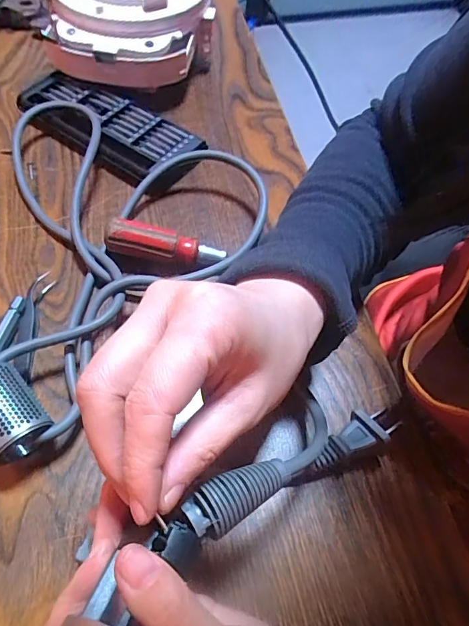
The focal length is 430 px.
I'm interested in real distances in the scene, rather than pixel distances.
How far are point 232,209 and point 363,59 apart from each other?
1.806m

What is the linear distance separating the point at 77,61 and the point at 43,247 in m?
0.176

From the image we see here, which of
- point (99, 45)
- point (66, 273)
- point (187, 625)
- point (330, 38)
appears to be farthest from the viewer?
point (330, 38)

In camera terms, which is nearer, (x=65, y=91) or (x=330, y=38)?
(x=65, y=91)

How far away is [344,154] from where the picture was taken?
12.02 inches

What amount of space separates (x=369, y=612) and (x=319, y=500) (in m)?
0.060

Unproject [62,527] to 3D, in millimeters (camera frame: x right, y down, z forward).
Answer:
(-94, 118, 211)

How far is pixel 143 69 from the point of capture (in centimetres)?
40.1

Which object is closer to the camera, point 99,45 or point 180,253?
point 180,253

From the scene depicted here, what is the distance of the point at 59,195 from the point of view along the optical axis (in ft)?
1.160

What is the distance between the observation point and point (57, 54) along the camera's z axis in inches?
15.87

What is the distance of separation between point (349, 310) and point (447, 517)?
0.138 m

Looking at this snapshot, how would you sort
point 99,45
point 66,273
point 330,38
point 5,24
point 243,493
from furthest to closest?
point 330,38 > point 5,24 > point 99,45 > point 66,273 > point 243,493

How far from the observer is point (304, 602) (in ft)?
0.676

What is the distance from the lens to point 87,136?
0.377 meters

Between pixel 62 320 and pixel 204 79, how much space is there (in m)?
0.294

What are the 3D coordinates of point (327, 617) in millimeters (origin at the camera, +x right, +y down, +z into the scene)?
(47, 157, 203)

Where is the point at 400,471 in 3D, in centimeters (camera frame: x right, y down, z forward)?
(9.6, 9.6, 25.3)

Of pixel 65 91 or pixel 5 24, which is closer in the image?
pixel 65 91

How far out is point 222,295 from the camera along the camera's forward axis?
15.2 centimetres

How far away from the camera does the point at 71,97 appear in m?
0.397

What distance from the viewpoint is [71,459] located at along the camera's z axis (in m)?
0.231

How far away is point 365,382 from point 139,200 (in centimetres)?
21.5
